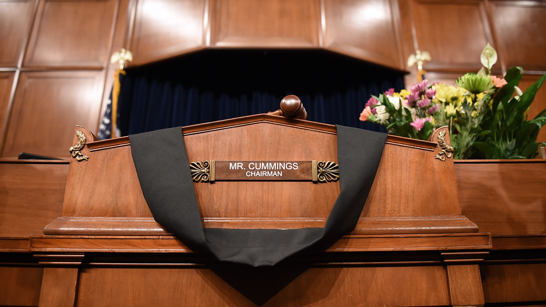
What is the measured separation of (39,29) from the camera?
3117 millimetres

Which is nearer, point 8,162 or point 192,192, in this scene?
point 192,192

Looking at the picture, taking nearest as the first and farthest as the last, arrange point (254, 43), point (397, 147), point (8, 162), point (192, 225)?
1. point (192, 225)
2. point (397, 147)
3. point (8, 162)
4. point (254, 43)

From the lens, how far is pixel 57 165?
1.21m

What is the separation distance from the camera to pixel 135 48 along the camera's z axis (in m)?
3.01

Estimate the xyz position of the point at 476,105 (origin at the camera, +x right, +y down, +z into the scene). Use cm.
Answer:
(92, -22, 157)

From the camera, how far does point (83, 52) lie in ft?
10.0

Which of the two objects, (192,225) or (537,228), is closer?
(192,225)

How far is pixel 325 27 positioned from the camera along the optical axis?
9.74 feet

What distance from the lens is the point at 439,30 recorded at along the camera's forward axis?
3197 mm

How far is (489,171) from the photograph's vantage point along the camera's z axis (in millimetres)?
1224

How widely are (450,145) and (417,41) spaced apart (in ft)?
8.01

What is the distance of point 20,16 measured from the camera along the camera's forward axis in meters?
3.16

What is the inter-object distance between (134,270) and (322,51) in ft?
8.01

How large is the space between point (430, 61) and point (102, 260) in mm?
3067

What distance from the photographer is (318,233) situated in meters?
0.90

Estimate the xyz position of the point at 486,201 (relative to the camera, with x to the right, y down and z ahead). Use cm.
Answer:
(74, 17, 120)

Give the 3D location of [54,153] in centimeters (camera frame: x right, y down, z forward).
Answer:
(-176, 0, 277)

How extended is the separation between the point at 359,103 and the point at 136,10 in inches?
86.7

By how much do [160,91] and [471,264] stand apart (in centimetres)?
278

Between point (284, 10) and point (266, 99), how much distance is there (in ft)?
2.56

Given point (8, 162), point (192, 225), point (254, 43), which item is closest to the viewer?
point (192, 225)

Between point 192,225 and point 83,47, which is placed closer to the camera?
point 192,225
